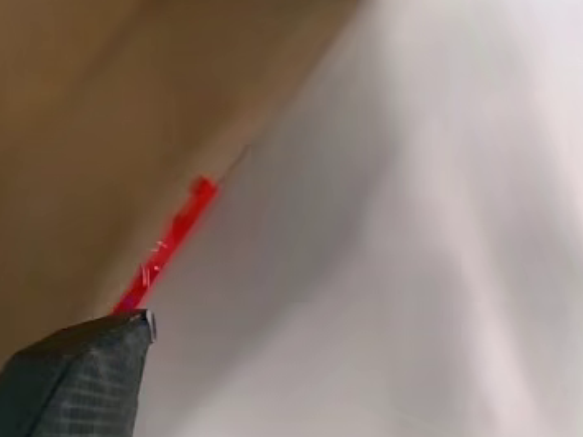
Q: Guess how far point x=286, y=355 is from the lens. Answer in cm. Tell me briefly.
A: That's 13.1 centimeters.
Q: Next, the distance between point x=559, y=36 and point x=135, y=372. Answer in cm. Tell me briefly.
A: It comes to 11.7 centimeters.
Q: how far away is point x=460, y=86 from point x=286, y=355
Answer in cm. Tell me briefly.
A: Just about 7.2 centimeters.
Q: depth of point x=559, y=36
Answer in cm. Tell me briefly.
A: Point x=559, y=36 sits about 14.5 centimeters away.
